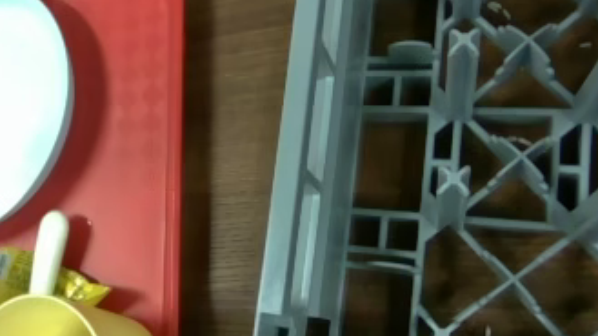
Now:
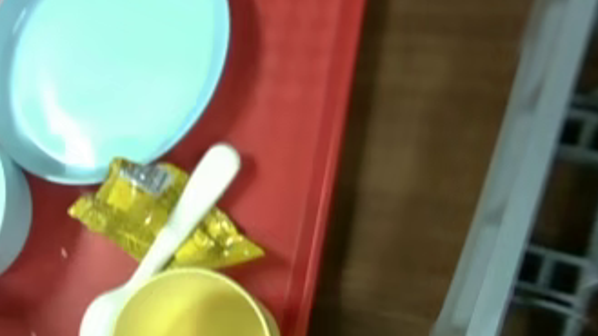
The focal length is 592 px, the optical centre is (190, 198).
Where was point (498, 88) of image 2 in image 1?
hidden
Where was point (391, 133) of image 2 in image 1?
[233, 131]
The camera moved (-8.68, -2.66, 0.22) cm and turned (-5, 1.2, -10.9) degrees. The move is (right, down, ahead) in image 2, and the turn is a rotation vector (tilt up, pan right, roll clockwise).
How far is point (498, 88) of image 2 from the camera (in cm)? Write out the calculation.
In image 1: hidden, so can't triangulate
Estimated depth: about 31.7 cm
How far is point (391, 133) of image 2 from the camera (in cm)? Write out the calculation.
In image 1: (233, 131)
Lens distortion: small
Without the rotation = (233, 131) rotated by (5, -1.2, 10.9) degrees = (238, 87)
Parallax in x = 238 - 391 = -153 px
Pixels from centre = 238 - 190 = 48 px
Depth = (focal length * move right - pixels from centre * move ahead) / parallax = (592 * (-8.68) - 48 * 0.22) / (-153) = (-5138.56 - 10.56) / (-153) = -5149.12 / (-153) = 33.7 cm
